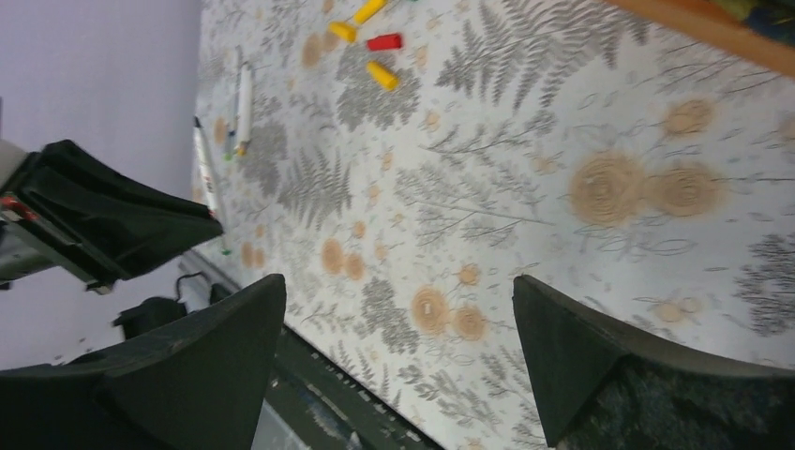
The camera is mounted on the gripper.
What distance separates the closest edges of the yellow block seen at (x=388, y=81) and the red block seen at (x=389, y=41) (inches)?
Approximately 0.5 in.
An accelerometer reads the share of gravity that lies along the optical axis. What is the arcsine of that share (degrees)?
Approximately 45 deg.
